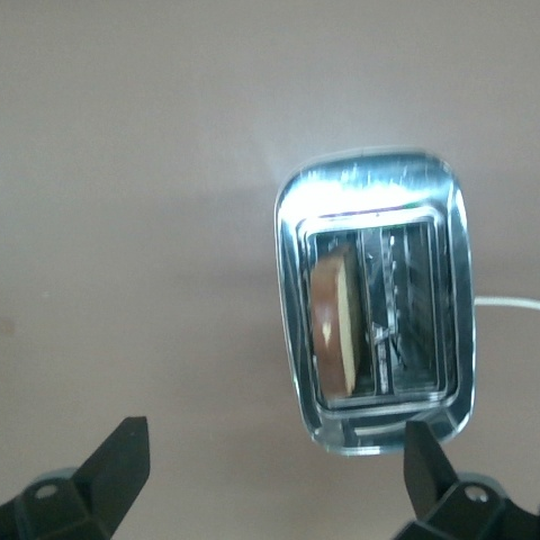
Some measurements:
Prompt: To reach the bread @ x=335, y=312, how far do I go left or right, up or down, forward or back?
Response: Right 1.2 inches, then up 0.6 inches, then forward 5.6 inches

